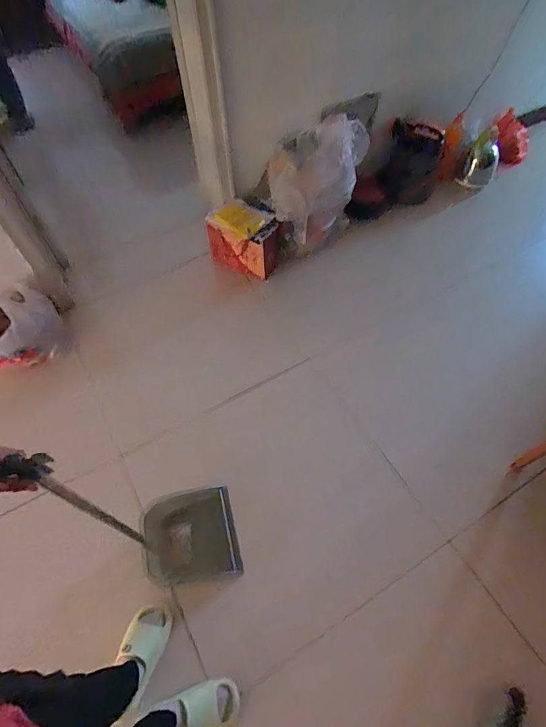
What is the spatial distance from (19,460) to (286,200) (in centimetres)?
136.0

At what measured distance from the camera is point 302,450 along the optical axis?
1545 millimetres

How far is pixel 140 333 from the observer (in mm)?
1808

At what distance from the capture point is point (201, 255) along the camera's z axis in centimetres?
180.7

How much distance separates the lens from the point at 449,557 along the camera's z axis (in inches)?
47.17

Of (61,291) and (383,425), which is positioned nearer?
(61,291)

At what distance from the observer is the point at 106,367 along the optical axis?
65.28 inches

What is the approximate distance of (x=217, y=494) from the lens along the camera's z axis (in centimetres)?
126.6

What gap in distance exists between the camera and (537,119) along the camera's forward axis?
7.154ft

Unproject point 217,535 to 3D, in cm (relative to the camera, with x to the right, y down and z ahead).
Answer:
(-17.1, 52.8, 121.8)

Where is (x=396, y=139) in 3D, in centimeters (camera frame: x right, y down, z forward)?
(53.6, -97.4, 172.1)

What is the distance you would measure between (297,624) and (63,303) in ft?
4.842

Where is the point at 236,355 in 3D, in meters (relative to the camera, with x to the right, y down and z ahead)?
(-0.165, -0.035, 1.781)

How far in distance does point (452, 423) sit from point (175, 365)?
1371 mm

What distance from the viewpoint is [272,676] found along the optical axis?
3.500 feet

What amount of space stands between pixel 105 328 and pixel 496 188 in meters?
1.890

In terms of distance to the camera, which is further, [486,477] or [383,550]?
[486,477]

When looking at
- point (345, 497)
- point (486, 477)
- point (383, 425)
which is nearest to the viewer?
point (345, 497)

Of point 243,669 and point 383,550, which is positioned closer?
point 243,669

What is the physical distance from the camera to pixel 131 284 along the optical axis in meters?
1.814

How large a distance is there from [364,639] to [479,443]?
3.760 ft

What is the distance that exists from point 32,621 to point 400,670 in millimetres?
984

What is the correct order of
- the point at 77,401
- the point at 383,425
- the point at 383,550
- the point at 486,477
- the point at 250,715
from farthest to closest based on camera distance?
the point at 383,425 → the point at 486,477 → the point at 77,401 → the point at 383,550 → the point at 250,715
